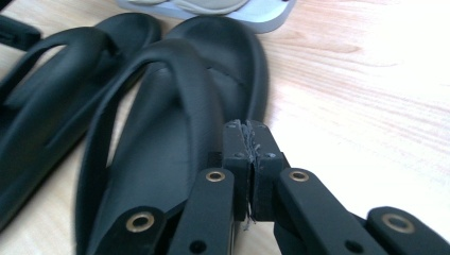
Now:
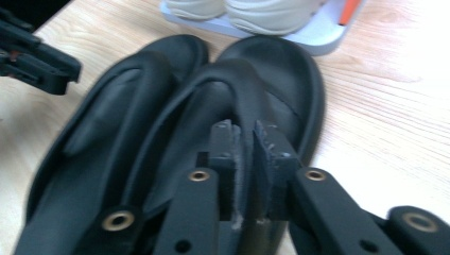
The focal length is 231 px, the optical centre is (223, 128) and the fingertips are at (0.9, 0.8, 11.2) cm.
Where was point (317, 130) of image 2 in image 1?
[263, 104]
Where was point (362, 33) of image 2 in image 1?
[306, 8]
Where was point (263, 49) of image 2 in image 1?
[206, 29]
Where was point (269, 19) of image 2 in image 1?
out of view
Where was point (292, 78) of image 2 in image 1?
[235, 54]
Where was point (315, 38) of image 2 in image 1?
[260, 15]
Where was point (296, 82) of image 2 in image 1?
[239, 58]
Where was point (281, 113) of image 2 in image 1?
[226, 86]
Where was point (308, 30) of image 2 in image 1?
[251, 7]
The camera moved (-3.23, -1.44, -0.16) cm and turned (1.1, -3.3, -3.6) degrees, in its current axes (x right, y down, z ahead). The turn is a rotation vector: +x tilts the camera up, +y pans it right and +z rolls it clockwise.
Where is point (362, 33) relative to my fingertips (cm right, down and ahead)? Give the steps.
In image 1: (306, 8)
Lens distortion: small
Corrected for the turn = (306, 8) rotated by (-1.1, 3.3, 3.6) degrees = (328, 17)
Parallax in x = 328 - 362 = -34 px
Pixels from centre = 328 - 223 = 105 px
Depth = (focal length * move right - pixels from centre * move ahead) / parallax = (231 * (-3.23) - 105 * (-0.16)) / (-34) = (-746.13 - (-16.8)) / (-34) = -729.33 / (-34) = 21.5 cm
Right of the camera: about 13.1 cm
Down from the camera: about -8.9 cm
Offset = (right, down, depth) - fingertips = (13.1, -8.9, 21.5) - (0.9, 0.8, 11.2) = (12.2, -9.7, 10.3) cm
If I closed now, would that point be between the fingertips? no
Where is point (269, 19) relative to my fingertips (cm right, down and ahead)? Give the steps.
In image 1: out of view, so can't triangulate
Depth by eye: about 20.6 cm
Right of the camera = (x - centre x) * depth / focal length = (269 - 223) * 20.6 / 231 = 4.1 cm
Down from the camera = (y - centre y) * depth / focal length = (19 - 128) * 20.6 / 231 = -9.7 cm
Offset = (right, down, depth) - fingertips = (4.1, -9.7, 20.6) - (0.9, 0.8, 11.2) = (3.2, -10.5, 9.4) cm
If I closed now, would that point be between the fingertips? no
